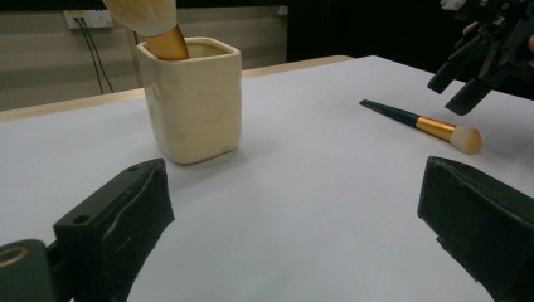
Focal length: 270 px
Operator: From end to end, how long is the cream square cup?
1. 13.2 cm
2. 18.9 cm
3. 27.0 cm
4. 9.3 cm
Robot: 1
Operator: What gripper opening do I need for the cream square cup?
1. 9.4 cm
2. 17.5 cm
Robot: 1
Operator: Which is the closer of the two, the brush at column 462, row 136 or the cream square cup?
1. the cream square cup
2. the brush
Robot: 1
